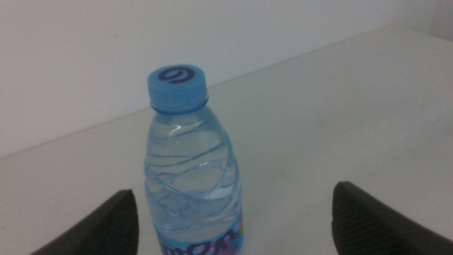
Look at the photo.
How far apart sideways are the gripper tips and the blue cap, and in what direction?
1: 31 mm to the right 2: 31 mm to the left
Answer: 2
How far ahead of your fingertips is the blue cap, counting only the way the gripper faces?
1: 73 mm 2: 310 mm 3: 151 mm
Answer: 1
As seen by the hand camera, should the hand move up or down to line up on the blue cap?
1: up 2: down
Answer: 1
